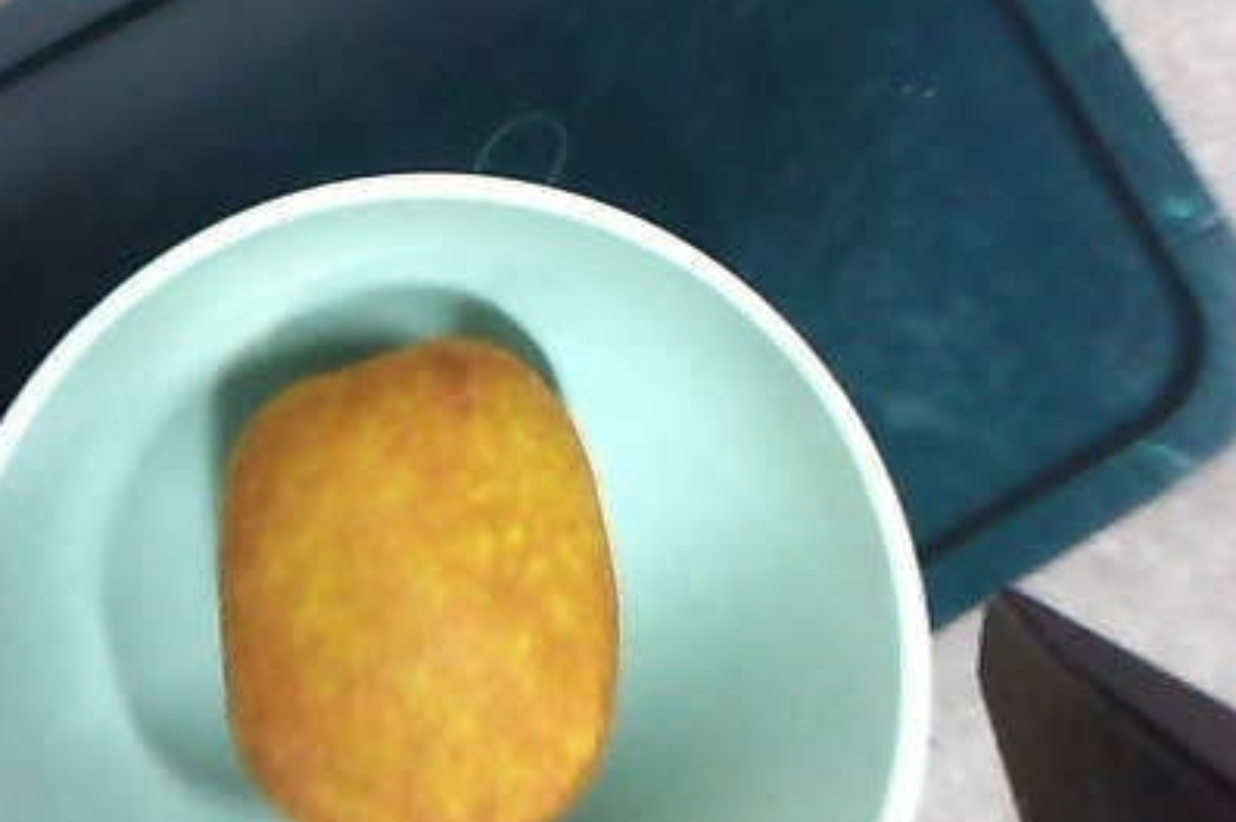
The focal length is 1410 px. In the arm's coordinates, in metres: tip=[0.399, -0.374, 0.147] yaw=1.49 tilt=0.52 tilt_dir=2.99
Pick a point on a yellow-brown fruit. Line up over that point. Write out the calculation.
Yellow-brown fruit: pixel (415, 593)
Where the gripper would land: (453, 599)
Error right in the picture ≈ -0.005 m
Error up in the picture ≈ 0.001 m
Picture right, in the arm's axes = (cos(yaw), sin(yaw)) = (cos(1.49), sin(1.49)) = (0.081, 0.997)
Picture up, in the arm's axes = (-sin(yaw), cos(yaw)) = (-0.997, 0.081)
Move = error right * picture right + error up * picture up = -0.005 * (0.081, 0.997) + 0.001 * (-0.997, 0.081) = (-0.001, -0.005) m
Goal = tip + move = (0.399, -0.374) + (-0.001, -0.005) = (0.398, -0.379) m
Distance to move = sqrt((-0.001)^2 + (-0.005)^2) = 0.005 m
Lined up before moving (within 0.02 m)? 0.005 < 0.02, so yes
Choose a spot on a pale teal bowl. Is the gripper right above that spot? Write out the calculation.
Pale teal bowl: pixel (792, 574)
Where the gripper would land: (453, 599)
Error right in the picture ≈ 0.047 m
Error up in the picture ≈ 0.003 m
Picture right, in the arm's axes = (cos(yaw), sin(yaw)) = (cos(1.49), sin(1.49)) = (0.081, 0.997)
Picture up, in the arm's axes = (-sin(yaw), cos(yaw)) = (-0.997, 0.081)
Move = error right * picture right + error up * picture up = 0.047 * (0.081, 0.997) + 0.003 * (-0.997, 0.081) = (0.001, 0.047) m
Goal = tip + move = (0.399, -0.374) + (0.001, 0.047) = (0.400, -0.327) m
Distance to move = sqrt(0.001^2 + 0.047^2) = 0.047 m
Lined up (within 0.02 m)? 0.047 >= 0.02, so no
